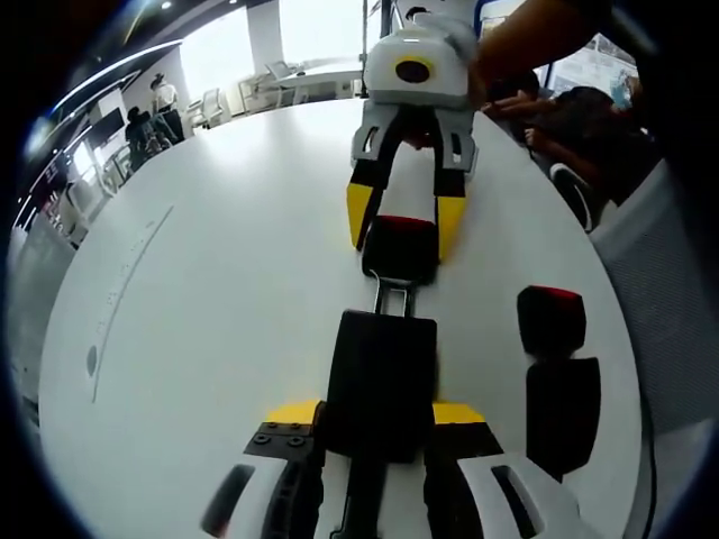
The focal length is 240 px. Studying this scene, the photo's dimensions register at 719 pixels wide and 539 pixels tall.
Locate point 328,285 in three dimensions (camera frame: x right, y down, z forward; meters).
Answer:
(-0.030, -0.001, 0.168)

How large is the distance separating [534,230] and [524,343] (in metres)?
0.131

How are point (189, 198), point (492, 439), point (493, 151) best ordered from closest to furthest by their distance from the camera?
point (492, 439), point (189, 198), point (493, 151)

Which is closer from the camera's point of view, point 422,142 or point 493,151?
point 422,142

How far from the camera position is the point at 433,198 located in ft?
0.723

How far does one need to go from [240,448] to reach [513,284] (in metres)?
0.227

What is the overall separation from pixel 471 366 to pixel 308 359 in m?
0.102

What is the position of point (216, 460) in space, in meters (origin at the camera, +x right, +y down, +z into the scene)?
(-0.101, 0.114, 0.099)

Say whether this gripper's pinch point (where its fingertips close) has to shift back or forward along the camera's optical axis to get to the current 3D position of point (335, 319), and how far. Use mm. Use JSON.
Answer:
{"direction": "forward", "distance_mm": 38}

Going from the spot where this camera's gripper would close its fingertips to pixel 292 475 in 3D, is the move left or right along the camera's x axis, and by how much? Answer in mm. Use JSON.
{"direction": "left", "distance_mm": 26}

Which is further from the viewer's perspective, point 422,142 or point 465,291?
point 422,142

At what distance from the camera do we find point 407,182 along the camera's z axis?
9.27 inches

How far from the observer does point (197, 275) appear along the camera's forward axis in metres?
0.177

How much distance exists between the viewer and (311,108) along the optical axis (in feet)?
1.446

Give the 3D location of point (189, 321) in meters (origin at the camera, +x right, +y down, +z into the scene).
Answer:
(-0.149, 0.029, 0.153)

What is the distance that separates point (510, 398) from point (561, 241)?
180 mm

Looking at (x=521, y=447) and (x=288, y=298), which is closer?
(x=521, y=447)

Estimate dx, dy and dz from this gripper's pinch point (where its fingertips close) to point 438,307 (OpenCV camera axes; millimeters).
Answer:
(43, -45, 41)

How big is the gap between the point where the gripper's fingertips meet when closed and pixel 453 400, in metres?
0.047

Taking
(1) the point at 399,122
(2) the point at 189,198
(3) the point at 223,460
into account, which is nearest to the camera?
(3) the point at 223,460

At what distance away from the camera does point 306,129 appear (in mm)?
346

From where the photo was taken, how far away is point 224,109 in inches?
95.10

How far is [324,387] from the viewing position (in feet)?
0.426

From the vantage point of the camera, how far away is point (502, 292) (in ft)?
0.528

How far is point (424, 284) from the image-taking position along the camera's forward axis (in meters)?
0.167

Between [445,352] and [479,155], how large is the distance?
295 millimetres

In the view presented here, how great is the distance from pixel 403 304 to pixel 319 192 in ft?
0.496
